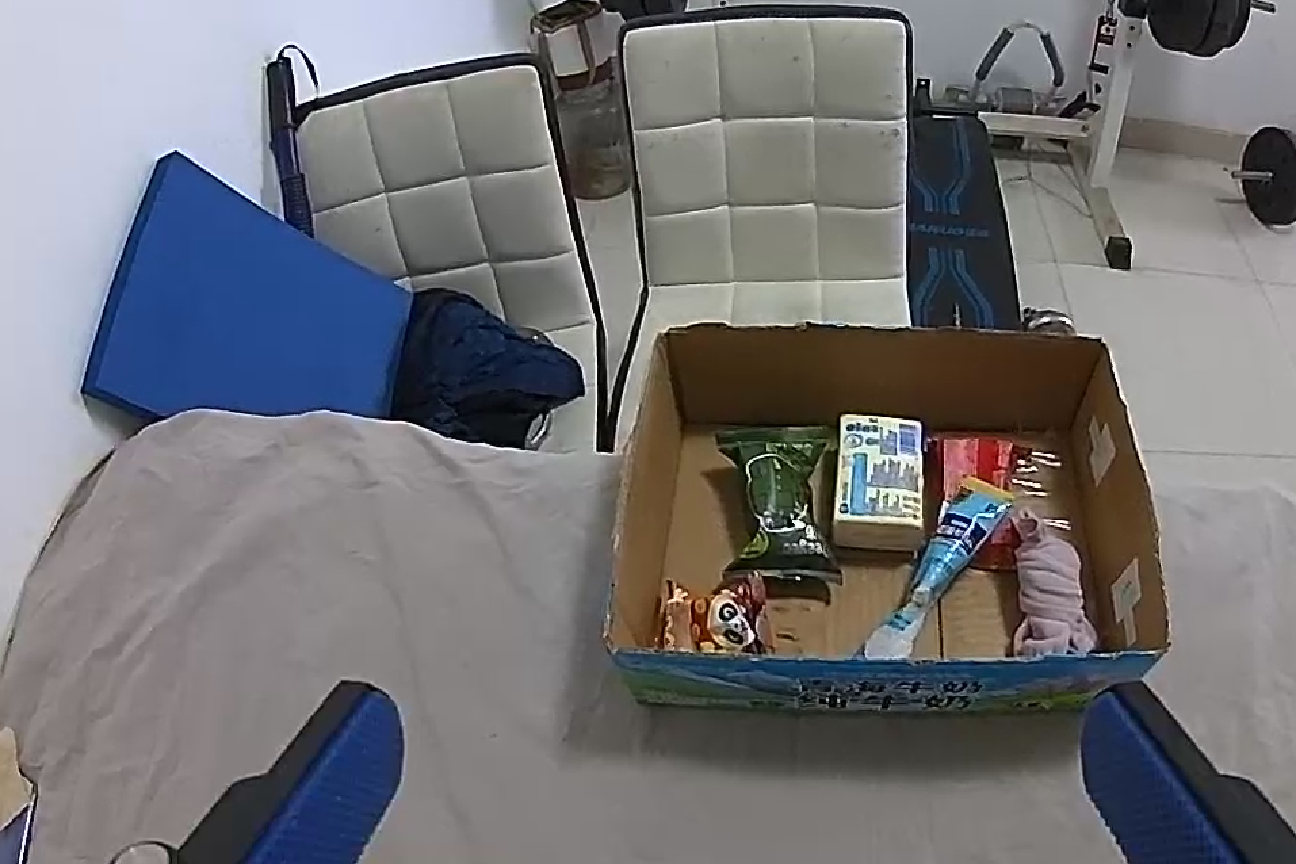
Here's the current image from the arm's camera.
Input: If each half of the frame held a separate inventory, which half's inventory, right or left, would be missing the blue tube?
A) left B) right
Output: A) left
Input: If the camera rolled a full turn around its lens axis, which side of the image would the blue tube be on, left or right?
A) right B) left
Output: A) right
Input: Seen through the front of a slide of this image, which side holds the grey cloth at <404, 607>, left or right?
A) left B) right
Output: A) left
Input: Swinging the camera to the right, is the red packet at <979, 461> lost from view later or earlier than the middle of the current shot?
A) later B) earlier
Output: A) later
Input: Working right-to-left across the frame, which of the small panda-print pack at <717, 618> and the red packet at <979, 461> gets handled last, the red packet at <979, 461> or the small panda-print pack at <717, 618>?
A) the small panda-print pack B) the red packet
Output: A) the small panda-print pack
